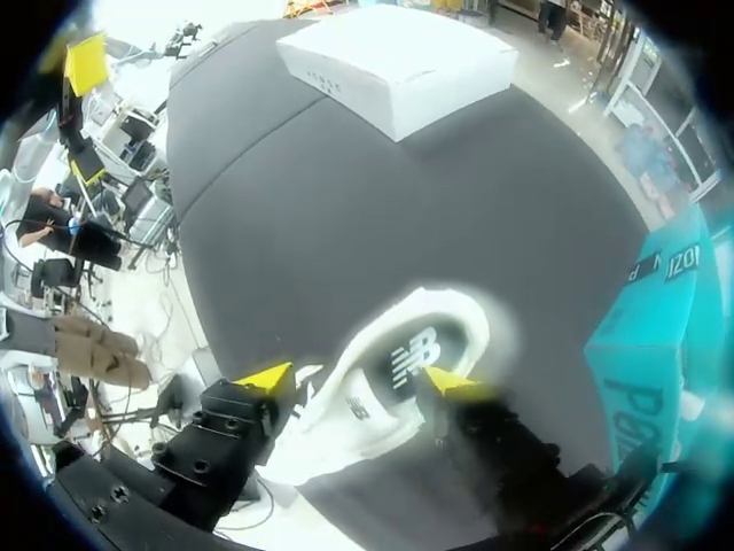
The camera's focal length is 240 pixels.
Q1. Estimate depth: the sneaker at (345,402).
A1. 152 millimetres

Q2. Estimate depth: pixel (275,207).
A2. 313 millimetres

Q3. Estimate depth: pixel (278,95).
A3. 383 millimetres

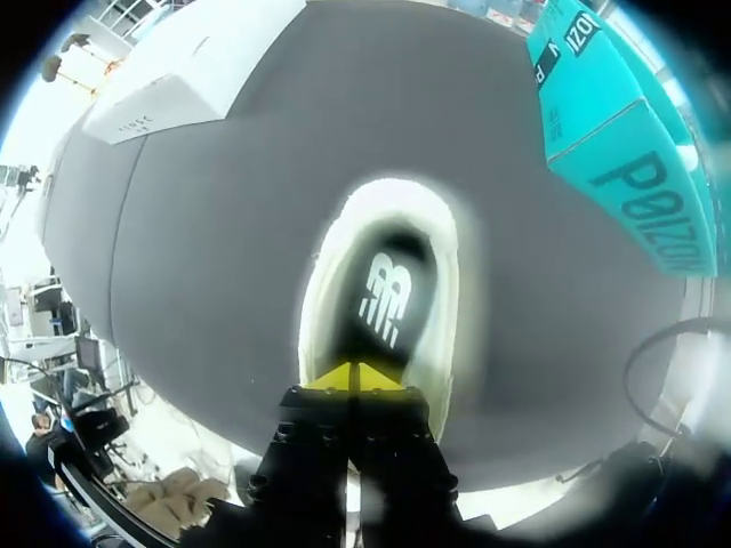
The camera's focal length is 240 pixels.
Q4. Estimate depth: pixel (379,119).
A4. 195 millimetres

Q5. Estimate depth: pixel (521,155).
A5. 182 millimetres

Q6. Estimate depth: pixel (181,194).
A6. 218 millimetres

